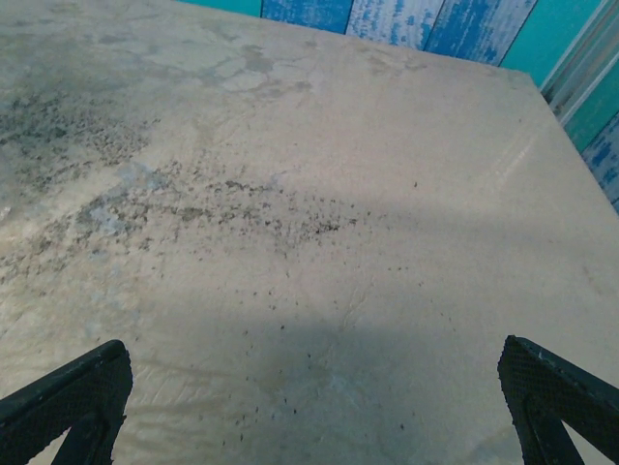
I'd like the distance from the camera to the surface at (516, 231). Round it. -> 11 inches
need distance the surface at (85, 35) to the surface at (393, 46)
Round it. -> 12 inches
What's the distance to the surface at (85, 35) from the camera position? Round it. -> 13 inches
how far apart the surface at (516, 231) and the surface at (279, 212)
Round it. -> 7 inches
